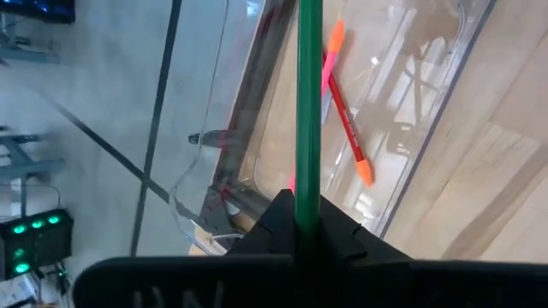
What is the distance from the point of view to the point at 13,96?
3.068 meters

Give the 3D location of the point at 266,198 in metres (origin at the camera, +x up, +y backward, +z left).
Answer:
(-0.048, -0.321, 0.011)

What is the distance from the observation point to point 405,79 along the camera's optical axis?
22.9 cm

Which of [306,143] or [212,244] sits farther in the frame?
[212,244]

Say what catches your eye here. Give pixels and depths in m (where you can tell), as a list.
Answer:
- pink crayon (325,67)
- clear bin (445,68)
- thin green pencil (307,103): 0.078 m

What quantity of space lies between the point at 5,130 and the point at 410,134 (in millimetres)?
4575

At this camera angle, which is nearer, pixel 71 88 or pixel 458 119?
pixel 458 119

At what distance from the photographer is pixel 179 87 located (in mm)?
1654

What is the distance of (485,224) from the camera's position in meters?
0.215

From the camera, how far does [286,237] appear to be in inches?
2.67

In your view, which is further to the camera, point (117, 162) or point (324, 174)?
point (117, 162)

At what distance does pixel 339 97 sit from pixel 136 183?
2.095 meters

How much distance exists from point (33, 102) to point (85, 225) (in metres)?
1.411

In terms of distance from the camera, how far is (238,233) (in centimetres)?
32.9

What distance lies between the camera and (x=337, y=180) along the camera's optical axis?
0.890ft

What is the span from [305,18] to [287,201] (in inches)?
2.22

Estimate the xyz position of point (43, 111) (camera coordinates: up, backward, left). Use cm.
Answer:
(45.3, -274.0, 233.1)

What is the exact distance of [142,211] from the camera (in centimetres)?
203.8
